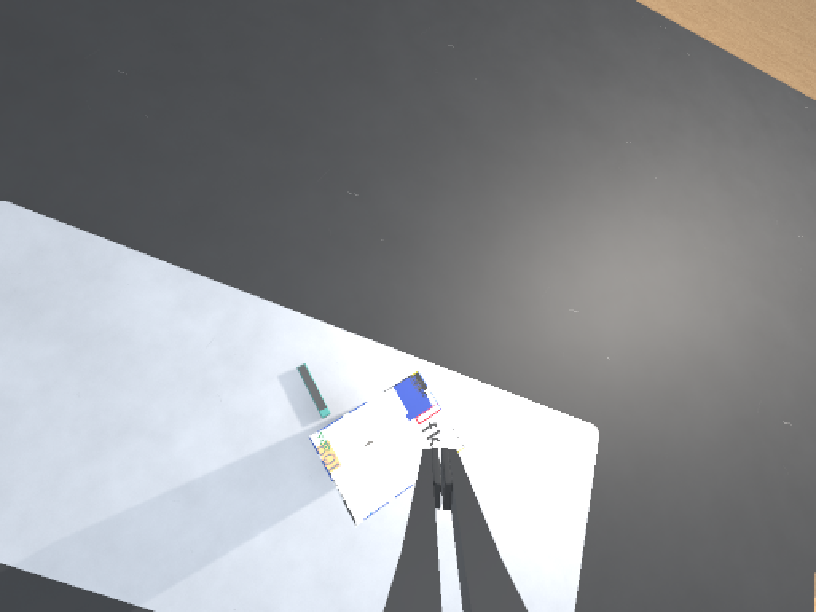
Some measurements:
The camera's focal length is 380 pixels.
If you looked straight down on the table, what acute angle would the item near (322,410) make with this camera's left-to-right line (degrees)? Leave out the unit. 60
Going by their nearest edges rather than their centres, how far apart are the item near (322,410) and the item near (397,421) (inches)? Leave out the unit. 0.4
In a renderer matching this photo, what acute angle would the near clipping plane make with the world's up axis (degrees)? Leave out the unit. 69
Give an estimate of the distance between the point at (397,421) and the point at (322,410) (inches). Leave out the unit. 6.1
